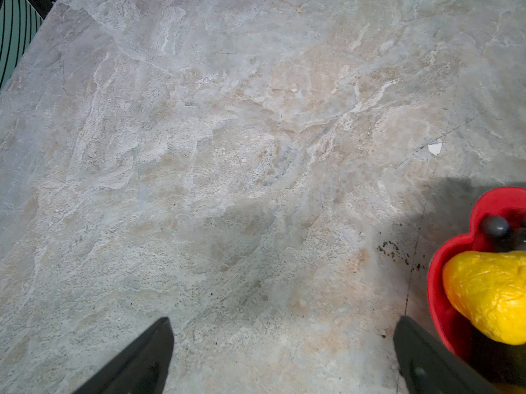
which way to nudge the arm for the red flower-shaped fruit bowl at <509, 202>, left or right right
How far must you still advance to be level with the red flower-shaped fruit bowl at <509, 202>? 115 millimetres
